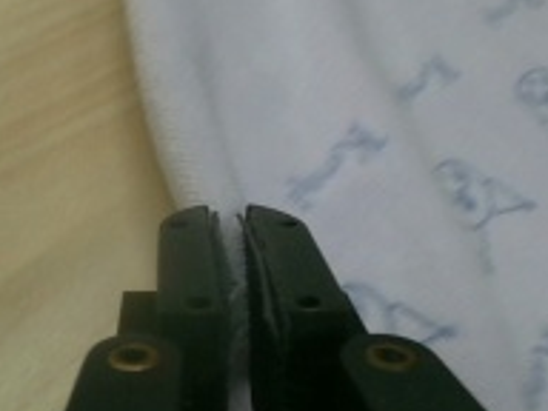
1. Could you estimate how far the spot at pixel column 49, row 184 is from the camera? (in centimetres) Digits only.
12.9
2. Where along the depth axis is the spot at pixel column 55, row 78, counting from the camera? (in centimetres) Digits only.
14.3
3. Which is closest to the camera between the spot at pixel column 323, row 375 and the spot at pixel column 112, row 81?
spot at pixel column 323, row 375
